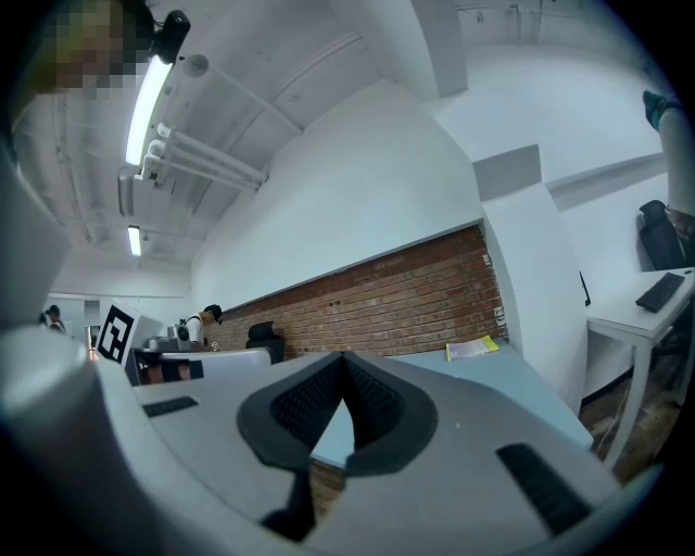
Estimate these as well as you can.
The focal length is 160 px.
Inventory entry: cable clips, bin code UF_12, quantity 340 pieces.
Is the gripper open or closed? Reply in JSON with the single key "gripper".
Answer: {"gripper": "closed"}
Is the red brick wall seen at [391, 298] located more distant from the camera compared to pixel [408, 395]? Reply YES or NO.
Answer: YES
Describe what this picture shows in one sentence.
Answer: A fisheye view from a gripper shows a bright indoor workspace with pale walls, a strip of brickwork, desks and a few people in the background.
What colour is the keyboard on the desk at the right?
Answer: Black
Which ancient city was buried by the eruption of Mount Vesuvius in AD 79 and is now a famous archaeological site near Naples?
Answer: The city was Pompeii.
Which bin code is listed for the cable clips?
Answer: The cable clips are listed under bin code UF_12.
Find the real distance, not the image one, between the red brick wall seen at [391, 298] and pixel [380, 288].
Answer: 9.9 cm
